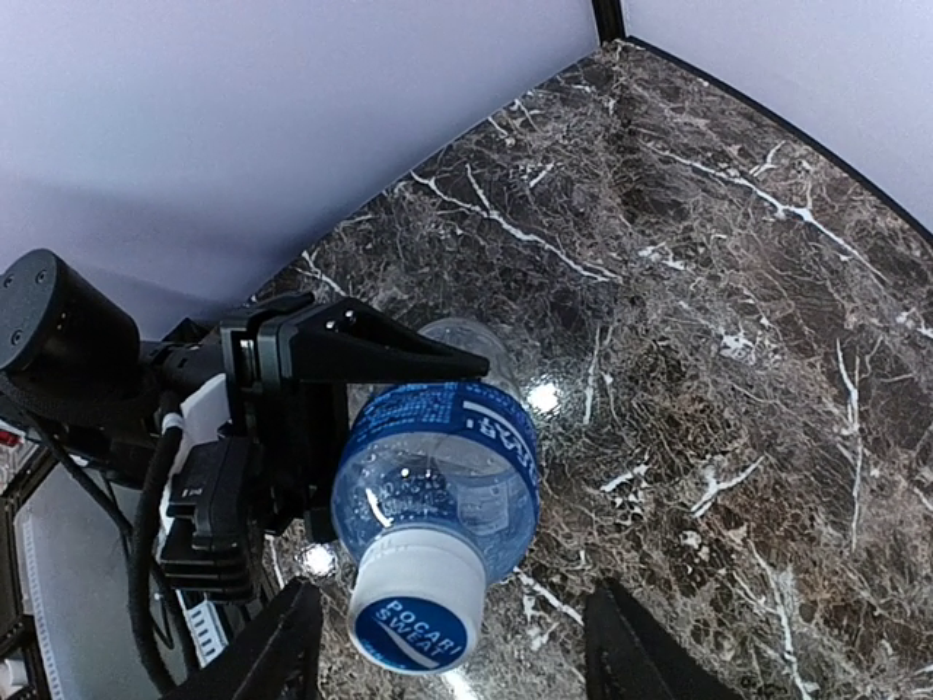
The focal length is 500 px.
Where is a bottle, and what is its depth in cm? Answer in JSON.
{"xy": [435, 503], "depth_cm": 13.4}
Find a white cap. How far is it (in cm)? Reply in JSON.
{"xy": [416, 604], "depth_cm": 9.2}
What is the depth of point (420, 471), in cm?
14.0
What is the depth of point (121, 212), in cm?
46.0
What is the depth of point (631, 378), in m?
0.384
